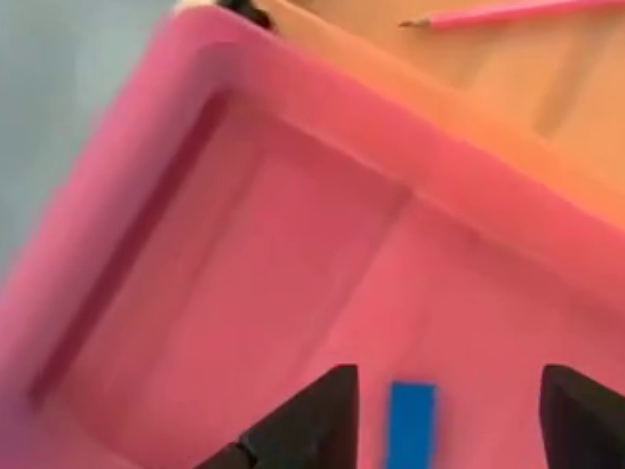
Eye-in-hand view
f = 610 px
Before grasping, the arm should get the blue eraser into the image centre. Should the camera yaw left or right? Return JSON. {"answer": "right"}
If an object at the centre and the blue eraser were listed from right to left, would the blue eraser be listed after or before the centre object? Return JSON. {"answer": "before"}
